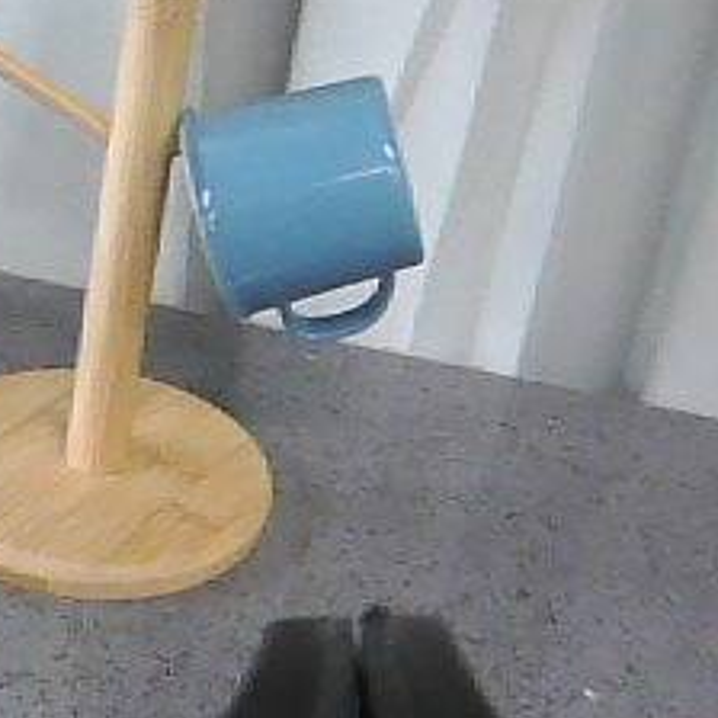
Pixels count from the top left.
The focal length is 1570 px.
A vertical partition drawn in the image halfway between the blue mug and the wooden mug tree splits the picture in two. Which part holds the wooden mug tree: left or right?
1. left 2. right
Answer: 1
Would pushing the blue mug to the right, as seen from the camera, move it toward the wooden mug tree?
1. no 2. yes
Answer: 1
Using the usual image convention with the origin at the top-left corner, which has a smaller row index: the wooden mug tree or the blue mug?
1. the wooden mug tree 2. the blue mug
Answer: 2
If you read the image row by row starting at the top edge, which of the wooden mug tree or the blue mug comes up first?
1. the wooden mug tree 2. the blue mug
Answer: 2
